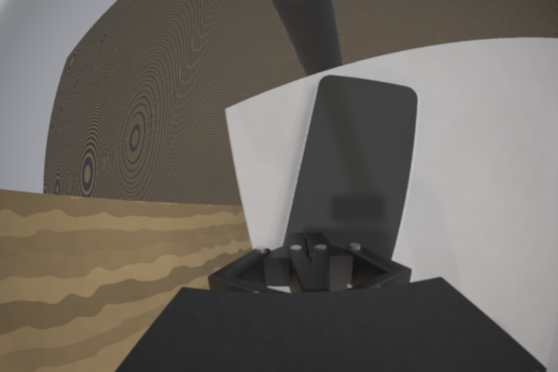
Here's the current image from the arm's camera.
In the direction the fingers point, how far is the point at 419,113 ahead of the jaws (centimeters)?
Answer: about 2.1 centimeters
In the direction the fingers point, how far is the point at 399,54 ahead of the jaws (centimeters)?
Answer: about 3.3 centimeters
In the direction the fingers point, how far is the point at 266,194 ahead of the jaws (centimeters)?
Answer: about 3.8 centimeters
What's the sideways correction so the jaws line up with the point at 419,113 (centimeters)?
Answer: 8.1 centimeters right
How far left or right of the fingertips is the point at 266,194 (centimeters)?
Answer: 2.5 centimeters left
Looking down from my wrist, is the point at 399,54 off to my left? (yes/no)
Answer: no
